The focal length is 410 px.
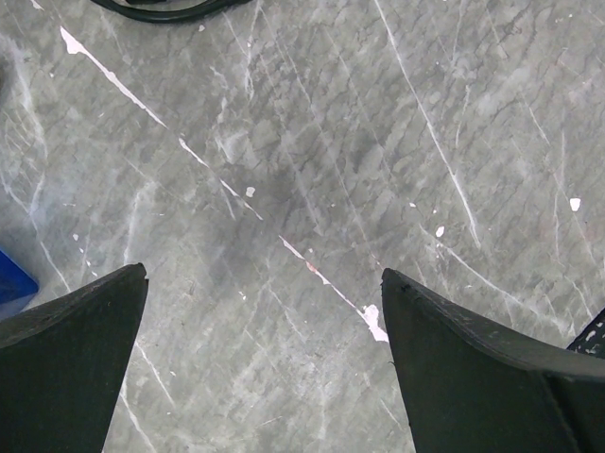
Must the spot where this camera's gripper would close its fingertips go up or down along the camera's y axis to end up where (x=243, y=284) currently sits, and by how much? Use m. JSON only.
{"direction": "down", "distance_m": 0.024}

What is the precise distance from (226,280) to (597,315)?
11.18 inches

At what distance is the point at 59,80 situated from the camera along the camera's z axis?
0.28 metres

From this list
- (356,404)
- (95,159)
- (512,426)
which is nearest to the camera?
(512,426)

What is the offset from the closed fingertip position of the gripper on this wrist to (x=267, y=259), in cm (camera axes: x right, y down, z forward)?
(-1.1, 0.5, 14.6)

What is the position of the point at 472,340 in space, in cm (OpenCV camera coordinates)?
(3.4, 2.3, 8.4)

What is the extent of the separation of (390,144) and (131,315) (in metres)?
0.23

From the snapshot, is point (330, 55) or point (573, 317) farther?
point (573, 317)

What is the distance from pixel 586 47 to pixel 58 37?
38.8 centimetres

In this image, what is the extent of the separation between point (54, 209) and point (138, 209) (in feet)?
0.20

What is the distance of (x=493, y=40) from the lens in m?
0.31

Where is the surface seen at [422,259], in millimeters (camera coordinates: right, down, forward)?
(88, 24, 306)

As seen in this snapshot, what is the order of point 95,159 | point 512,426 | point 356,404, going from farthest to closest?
point 356,404 → point 95,159 → point 512,426

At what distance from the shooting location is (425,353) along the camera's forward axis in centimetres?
10.6

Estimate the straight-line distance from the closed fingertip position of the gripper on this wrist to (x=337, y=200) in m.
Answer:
0.16

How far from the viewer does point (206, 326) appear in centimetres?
29.1

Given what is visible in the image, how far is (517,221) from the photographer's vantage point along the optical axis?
313mm

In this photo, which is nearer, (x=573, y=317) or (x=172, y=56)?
(x=172, y=56)

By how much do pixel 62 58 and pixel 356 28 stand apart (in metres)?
0.21

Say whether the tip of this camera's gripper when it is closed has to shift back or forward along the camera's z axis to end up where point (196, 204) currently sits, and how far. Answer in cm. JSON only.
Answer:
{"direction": "forward", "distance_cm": 14.0}

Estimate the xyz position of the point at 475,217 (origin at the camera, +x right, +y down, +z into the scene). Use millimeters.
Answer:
(128, -7, 310)

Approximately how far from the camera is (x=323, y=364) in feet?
0.98

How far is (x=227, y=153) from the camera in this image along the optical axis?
0.954 ft

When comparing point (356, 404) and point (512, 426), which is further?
point (356, 404)

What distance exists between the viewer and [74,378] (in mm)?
95

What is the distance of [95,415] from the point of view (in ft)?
0.35

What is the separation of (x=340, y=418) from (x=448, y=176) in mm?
196
